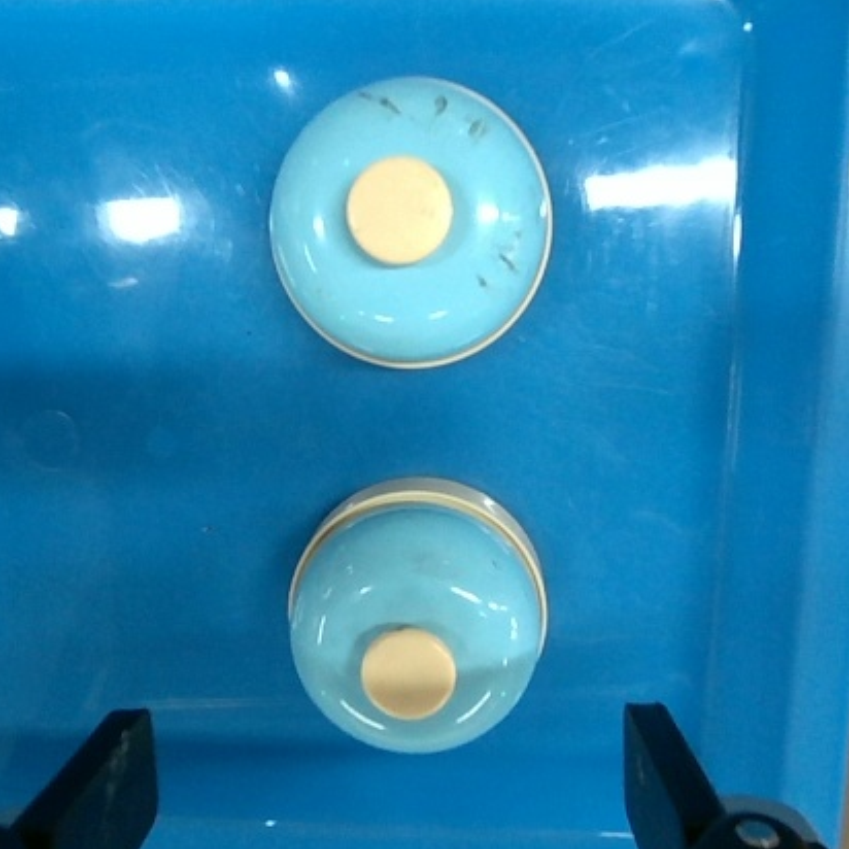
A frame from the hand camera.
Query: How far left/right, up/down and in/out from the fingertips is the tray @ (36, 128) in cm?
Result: 8.7 to the left; 12.8 up; 4.3 forward
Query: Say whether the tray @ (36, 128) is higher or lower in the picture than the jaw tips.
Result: higher
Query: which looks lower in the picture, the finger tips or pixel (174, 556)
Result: the finger tips
